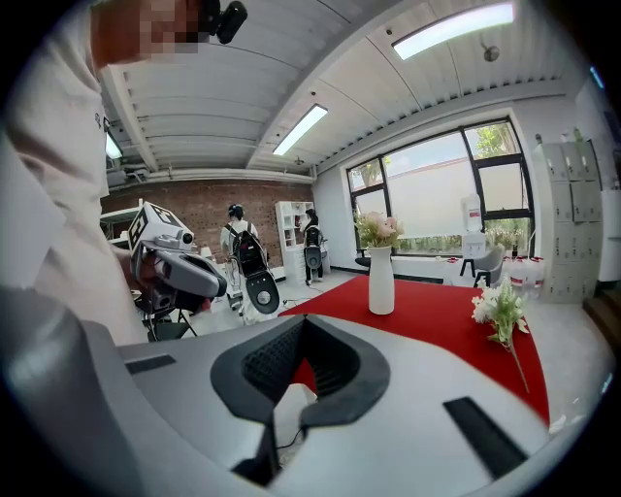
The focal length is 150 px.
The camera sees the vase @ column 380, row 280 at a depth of 0.445m.
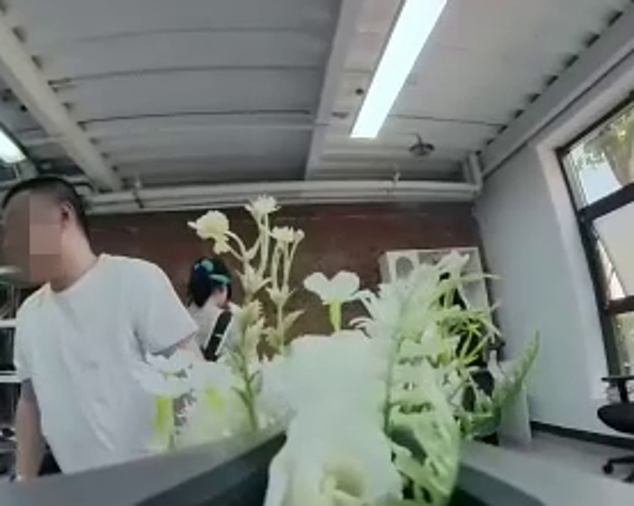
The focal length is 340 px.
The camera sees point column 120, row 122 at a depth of 2.576m.
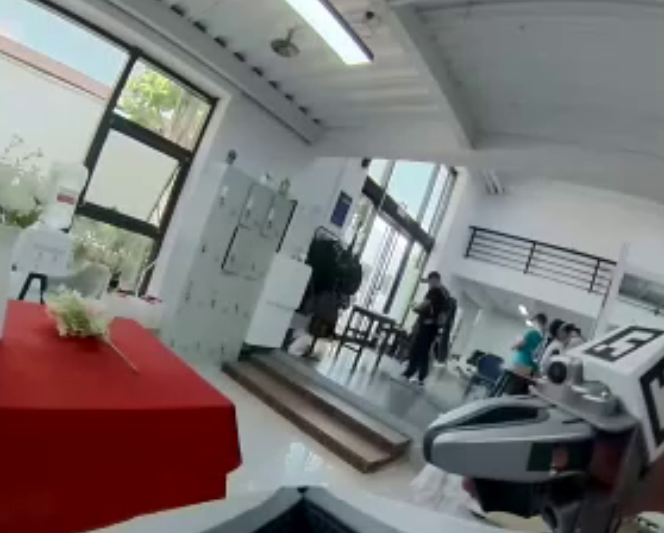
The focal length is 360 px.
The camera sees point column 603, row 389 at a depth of 0.195m.
